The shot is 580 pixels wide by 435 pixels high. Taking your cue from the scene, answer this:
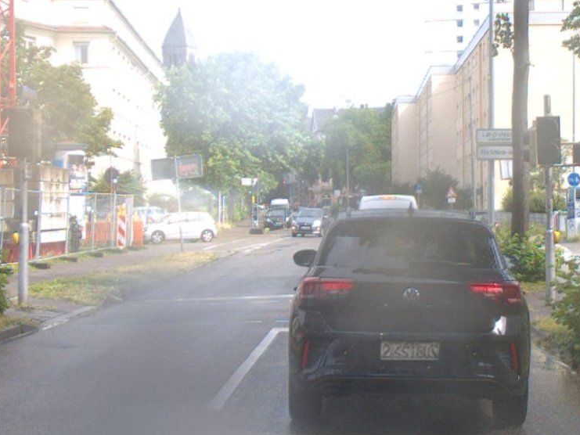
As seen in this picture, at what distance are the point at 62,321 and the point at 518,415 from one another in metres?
12.2

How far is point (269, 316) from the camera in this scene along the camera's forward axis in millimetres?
8724

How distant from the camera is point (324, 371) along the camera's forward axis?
8.65 m

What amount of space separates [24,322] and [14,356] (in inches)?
130

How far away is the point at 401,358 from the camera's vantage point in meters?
8.58

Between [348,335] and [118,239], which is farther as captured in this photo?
[118,239]

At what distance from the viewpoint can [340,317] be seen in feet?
28.4

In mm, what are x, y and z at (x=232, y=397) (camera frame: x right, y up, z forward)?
(-473, -1431, 10626)

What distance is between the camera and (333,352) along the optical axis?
28.5ft

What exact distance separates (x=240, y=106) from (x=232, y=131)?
1.85 meters

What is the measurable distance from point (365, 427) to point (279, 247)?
132 centimetres

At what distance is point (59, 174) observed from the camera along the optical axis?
1772 inches

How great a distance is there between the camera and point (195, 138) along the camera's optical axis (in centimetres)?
8012

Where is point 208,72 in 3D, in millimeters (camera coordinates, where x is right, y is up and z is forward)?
(-4991, 8553, 78895)

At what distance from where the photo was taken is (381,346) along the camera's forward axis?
27.0 ft

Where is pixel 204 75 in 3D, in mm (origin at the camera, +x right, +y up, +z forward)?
(-5296, 8424, 79488)

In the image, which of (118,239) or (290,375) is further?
(118,239)

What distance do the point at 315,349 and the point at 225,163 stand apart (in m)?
70.5

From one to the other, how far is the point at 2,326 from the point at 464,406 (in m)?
9.79

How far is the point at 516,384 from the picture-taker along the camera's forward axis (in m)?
8.54
